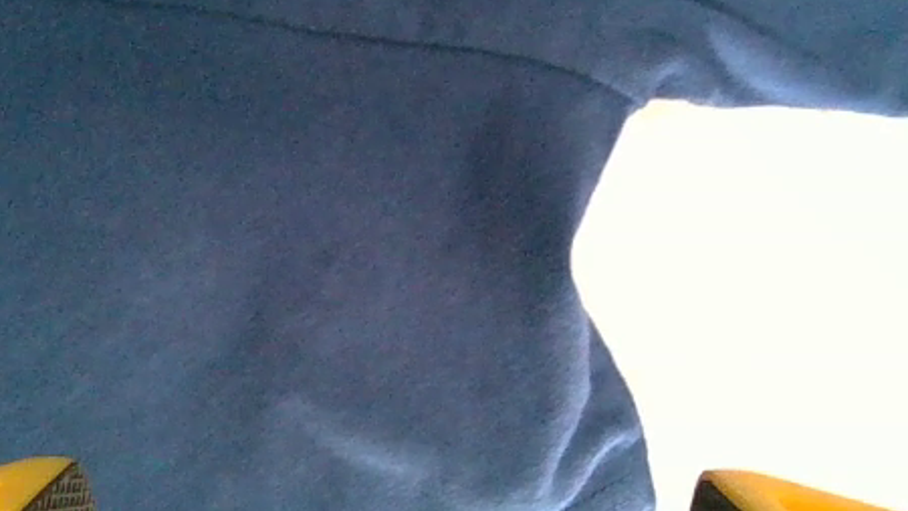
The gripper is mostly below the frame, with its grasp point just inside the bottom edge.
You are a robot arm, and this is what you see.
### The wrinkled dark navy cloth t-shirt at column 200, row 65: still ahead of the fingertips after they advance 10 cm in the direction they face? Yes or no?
no

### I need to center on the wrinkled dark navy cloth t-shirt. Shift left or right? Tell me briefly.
Hmm, left.

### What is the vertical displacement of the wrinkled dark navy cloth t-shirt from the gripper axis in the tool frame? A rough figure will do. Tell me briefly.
The wrinkled dark navy cloth t-shirt is 4 cm up.

